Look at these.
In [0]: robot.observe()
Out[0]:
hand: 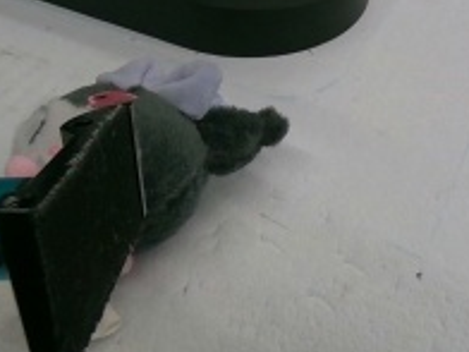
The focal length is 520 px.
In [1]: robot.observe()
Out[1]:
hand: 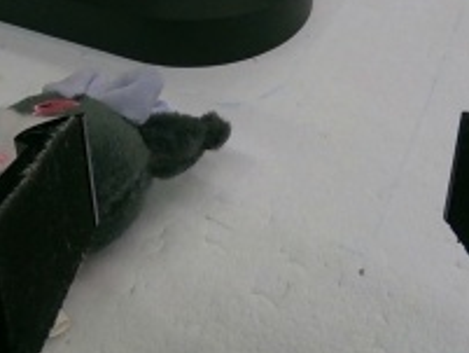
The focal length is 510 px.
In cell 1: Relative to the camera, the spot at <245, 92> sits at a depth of 10 inches.
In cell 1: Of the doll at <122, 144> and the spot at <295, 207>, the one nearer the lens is the doll at <122, 144>.
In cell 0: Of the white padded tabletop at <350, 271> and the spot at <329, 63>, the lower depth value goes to the white padded tabletop at <350, 271>.
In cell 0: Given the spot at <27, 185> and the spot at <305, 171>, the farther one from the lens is the spot at <305, 171>.
